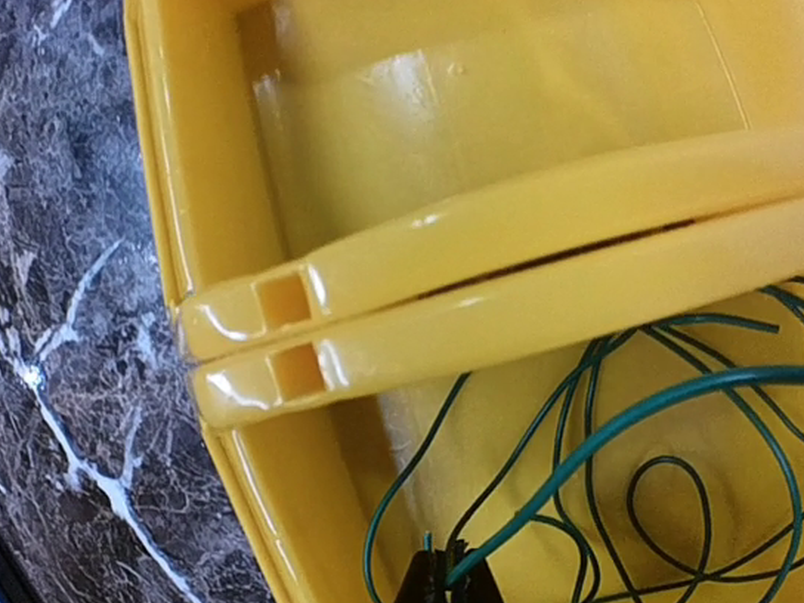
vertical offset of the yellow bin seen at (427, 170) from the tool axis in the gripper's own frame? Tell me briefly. 6.4cm up in the wrist view.
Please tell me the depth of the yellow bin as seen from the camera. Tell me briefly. Maybe 13.7cm.
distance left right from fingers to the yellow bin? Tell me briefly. Should be 0.6cm left.
